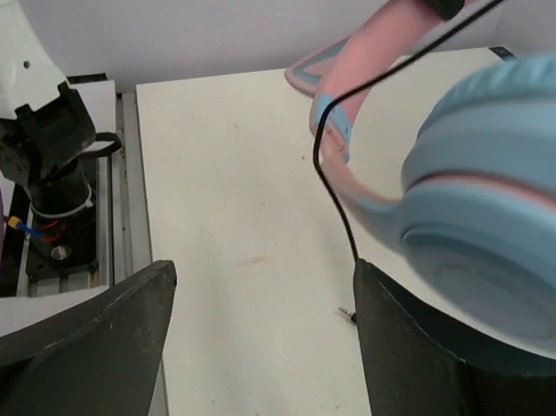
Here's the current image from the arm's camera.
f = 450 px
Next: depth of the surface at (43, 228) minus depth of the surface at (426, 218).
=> by 0.362 m
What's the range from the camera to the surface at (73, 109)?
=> Maybe 0.440 m.
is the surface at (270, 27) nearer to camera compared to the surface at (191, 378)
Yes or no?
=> No.
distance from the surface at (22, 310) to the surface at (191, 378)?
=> My estimate is 0.186 m.
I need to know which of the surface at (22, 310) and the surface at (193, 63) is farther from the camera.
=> The surface at (193, 63) is farther.
